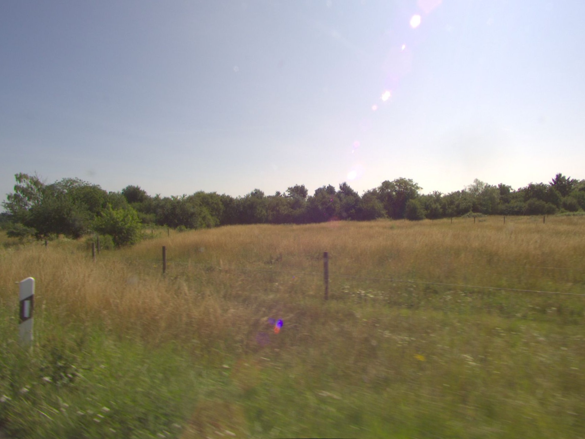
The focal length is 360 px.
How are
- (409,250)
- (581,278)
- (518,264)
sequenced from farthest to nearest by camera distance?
1. (409,250)
2. (518,264)
3. (581,278)

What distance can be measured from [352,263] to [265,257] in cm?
588

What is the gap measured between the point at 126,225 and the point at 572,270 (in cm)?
2918

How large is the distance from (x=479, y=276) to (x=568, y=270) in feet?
8.75

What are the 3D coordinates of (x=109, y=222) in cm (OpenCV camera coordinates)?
(-1476, 29, 3002)

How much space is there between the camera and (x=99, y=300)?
685 cm

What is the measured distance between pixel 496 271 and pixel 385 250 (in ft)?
23.7

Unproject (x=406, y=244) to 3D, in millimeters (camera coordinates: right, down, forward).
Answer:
(5777, 1235, 17754)

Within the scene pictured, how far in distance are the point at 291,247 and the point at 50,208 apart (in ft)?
117

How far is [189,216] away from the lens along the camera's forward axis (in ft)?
208

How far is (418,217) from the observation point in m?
75.4

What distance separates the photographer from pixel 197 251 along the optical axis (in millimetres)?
24815

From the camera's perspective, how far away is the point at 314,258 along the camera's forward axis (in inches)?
750

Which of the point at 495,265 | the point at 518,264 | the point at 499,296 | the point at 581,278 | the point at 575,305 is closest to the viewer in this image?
the point at 575,305

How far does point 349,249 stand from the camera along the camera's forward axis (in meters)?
18.4

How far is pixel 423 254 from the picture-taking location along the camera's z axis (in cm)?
1633

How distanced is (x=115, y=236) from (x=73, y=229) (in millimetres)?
17744

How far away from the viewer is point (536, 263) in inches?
472

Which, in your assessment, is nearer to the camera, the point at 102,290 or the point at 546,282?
the point at 102,290

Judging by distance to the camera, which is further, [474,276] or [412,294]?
[474,276]

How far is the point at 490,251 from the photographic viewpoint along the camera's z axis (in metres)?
15.0

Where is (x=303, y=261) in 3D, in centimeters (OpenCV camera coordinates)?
(53, 190, 1692)

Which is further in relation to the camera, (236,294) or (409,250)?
(409,250)
